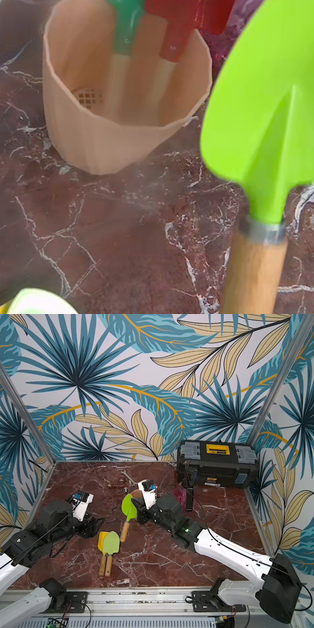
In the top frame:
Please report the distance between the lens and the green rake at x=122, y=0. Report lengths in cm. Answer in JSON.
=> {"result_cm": 31.7}
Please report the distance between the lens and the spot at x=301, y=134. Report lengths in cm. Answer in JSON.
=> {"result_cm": 16.2}
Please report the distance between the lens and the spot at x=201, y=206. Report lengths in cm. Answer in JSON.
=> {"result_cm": 41.0}
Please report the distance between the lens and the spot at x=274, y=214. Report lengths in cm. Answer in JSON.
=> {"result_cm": 17.2}
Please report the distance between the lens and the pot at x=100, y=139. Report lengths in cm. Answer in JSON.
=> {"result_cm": 28.4}
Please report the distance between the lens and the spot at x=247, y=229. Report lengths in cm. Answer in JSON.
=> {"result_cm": 17.5}
